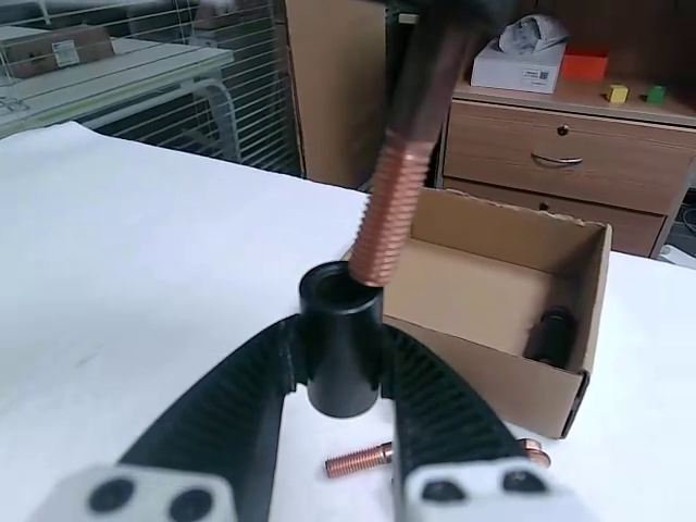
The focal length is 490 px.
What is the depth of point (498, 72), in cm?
111.9
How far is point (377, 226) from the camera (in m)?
0.098
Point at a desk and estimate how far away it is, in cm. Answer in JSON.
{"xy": [131, 240], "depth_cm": 42.1}
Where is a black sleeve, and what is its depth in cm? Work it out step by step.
Position in the image: (338, 326)
Endpoints: (303, 341), (380, 338)
Size in pixels = √((380 − 303)² + (341 − 338)²) = 77 px
Real size ≈ 1.9 cm
Distance from the camera = focal length × real size / size in pixels = 490 × 1.9 / 77 = 12.1 cm
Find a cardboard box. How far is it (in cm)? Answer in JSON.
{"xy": [477, 359], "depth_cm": 26.5}
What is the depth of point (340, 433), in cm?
26.8
